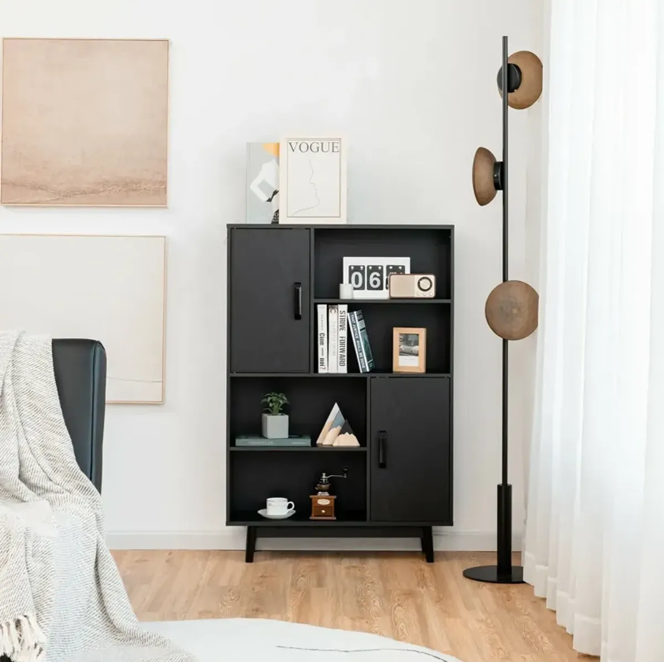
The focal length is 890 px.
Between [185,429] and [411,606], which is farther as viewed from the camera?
[185,429]

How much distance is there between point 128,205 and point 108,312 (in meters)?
0.47

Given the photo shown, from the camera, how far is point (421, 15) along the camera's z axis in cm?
387

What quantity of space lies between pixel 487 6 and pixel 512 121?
0.51 meters

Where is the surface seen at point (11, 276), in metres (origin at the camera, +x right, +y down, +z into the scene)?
(-1.39, -0.23, 3.84)

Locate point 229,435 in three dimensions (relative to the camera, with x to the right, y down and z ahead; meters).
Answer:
(-0.42, 0.43, 3.63)

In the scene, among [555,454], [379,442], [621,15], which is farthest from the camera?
[379,442]

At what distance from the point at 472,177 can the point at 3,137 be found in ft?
6.64

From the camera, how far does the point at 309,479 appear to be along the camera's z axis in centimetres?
386

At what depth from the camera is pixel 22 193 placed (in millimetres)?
3852

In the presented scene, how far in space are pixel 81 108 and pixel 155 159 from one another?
39cm

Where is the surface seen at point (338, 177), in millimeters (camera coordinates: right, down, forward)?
(26, -632, 3658)

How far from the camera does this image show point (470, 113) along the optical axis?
388 centimetres

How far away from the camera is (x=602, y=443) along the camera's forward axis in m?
2.52

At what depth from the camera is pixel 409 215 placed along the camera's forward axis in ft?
12.7

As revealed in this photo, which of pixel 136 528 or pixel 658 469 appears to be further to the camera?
pixel 136 528

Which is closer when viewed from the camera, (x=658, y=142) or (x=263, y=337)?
(x=658, y=142)

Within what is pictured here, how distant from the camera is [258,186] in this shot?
374 centimetres

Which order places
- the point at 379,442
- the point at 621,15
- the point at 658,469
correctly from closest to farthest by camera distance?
the point at 658,469 → the point at 621,15 → the point at 379,442

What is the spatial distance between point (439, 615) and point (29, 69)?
2815 mm

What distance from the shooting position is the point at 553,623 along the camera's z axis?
2873 millimetres

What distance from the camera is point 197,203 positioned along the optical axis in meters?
3.89

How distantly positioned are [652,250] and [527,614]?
4.74ft
